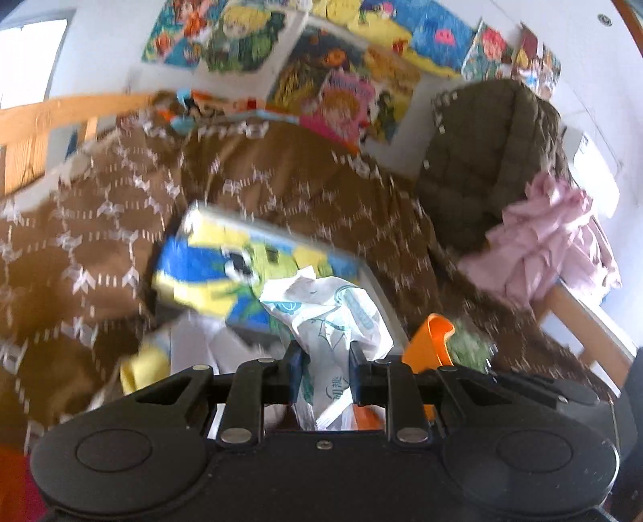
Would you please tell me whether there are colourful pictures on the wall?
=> Yes, there are colourful pictures on the wall.
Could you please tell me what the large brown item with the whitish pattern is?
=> It is a patterned fabric cover, like a bedspread.
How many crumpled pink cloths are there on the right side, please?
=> There is one crumpled pink cloth.
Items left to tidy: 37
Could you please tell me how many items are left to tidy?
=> 37 items
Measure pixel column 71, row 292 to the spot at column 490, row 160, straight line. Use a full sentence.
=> The distance separating pixel column 71, row 292 and the spot at column 490, row 160 is roughly 40.2 inches.
